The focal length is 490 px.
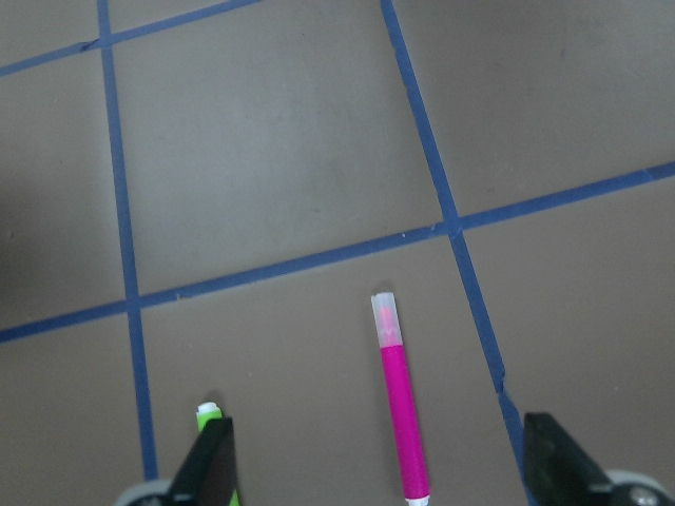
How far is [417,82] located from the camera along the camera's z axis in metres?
0.376

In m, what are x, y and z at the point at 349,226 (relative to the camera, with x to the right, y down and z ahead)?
(0.007, -0.020, 0.355)

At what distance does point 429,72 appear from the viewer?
376mm

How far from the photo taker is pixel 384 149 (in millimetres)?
366

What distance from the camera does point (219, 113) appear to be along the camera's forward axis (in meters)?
0.393

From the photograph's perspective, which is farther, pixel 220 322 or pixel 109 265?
pixel 109 265

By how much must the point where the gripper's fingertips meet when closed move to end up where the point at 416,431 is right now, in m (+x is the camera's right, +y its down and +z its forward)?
(0.036, 0.055, 0.149)

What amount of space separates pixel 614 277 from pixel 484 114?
0.476 ft

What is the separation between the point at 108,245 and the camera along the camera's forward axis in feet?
1.239

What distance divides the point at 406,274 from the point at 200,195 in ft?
0.552

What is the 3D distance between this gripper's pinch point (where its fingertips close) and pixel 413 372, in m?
0.169

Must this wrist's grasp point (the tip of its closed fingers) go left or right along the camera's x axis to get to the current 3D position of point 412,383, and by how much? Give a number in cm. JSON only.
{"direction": "right", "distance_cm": 3.6}

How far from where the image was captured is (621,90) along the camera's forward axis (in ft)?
1.153

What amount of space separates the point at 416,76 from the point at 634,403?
270 millimetres

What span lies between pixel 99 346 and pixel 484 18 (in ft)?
1.256

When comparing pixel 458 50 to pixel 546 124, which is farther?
pixel 458 50

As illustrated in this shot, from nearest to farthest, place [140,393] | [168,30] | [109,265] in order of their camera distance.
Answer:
[140,393], [109,265], [168,30]

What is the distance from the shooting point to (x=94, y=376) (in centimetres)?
35.3

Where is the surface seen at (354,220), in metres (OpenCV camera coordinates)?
(0.011, -0.023, 0.355)

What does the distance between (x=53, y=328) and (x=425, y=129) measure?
31.6 centimetres

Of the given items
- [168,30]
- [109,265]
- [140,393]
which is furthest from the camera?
[168,30]

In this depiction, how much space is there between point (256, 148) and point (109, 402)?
21.4 cm

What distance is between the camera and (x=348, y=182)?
0.363 m

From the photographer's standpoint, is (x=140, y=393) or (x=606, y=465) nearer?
(x=606, y=465)

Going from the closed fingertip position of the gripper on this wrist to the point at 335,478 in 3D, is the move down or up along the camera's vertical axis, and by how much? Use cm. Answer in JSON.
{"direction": "down", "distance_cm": 8.7}

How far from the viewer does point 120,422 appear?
342 millimetres

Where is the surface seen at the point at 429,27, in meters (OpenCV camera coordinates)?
(0.071, -0.177, 0.386)
